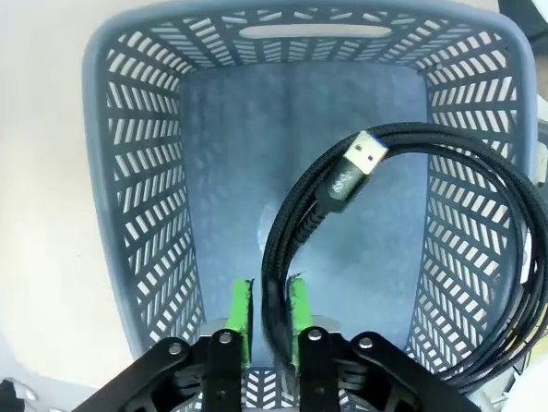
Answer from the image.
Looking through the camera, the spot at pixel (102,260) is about 28.8 cm away.
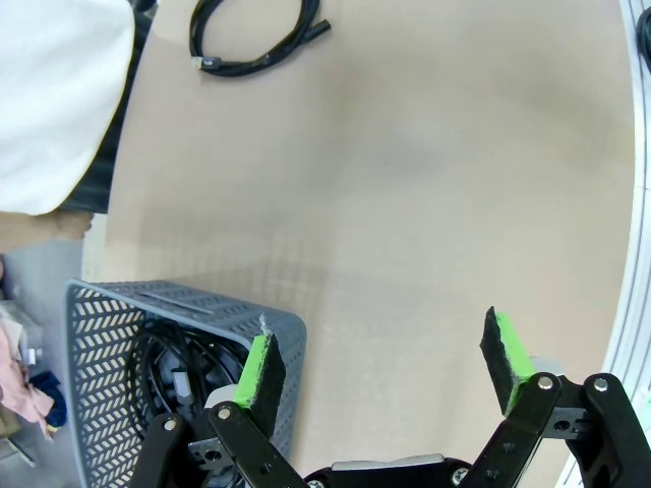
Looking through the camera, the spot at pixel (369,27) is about 33.3 cm away.
